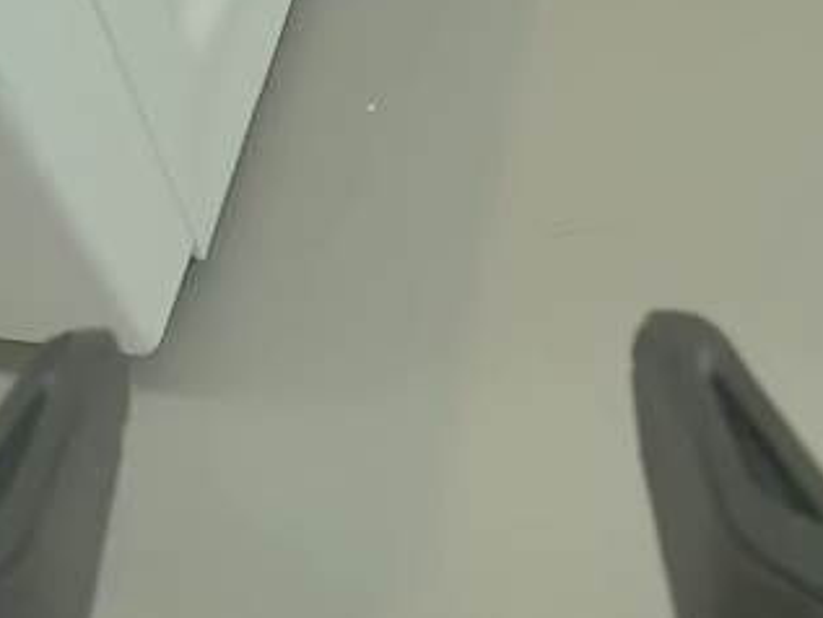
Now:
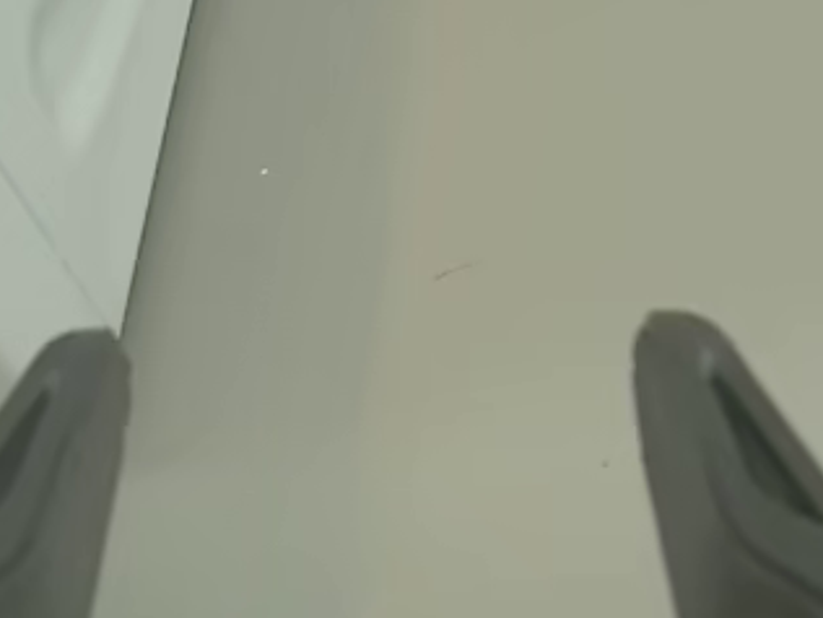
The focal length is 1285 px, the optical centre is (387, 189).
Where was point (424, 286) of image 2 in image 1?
[531, 250]
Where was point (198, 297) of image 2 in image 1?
[292, 228]
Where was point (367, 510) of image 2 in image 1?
[448, 473]
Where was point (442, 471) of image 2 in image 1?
[531, 444]
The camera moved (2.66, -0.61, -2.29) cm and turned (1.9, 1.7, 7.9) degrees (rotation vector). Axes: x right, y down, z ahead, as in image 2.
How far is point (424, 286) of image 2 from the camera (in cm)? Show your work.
In image 1: (531, 250)
Lens distortion: small
Without the rotation = (531, 250) rotated by (-1.9, -1.7, -7.9) degrees = (503, 275)
Parallax in x = 503 - 424 = 79 px
Pixels from centre = 503 - 387 = 116 px
Depth = (focal length * move right - pixels from centre * move ahead) / parallax = (1285 * 2.66 - 116 * (-2.29)) / 79 = (3418.1 - (-265.64)) / 79 = 3683.74 / 79 = 46.6 cm
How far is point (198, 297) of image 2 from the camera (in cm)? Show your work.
In image 1: (292, 228)
Lens distortion: small
Without the rotation = (292, 228) rotated by (-1.9, -1.7, -7.9) degrees = (263, 286)
Parallax in x = 263 - 198 = 65 px
Pixels from centre = 263 - 387 = -124 px
Depth = (focal length * move right - pixels from centre * move ahead) / parallax = (1285 * 2.66 - (-124) * (-2.29)) / 65 = (3418.1 - 283.96) / 65 = 3134.14 / 65 = 48.2 cm
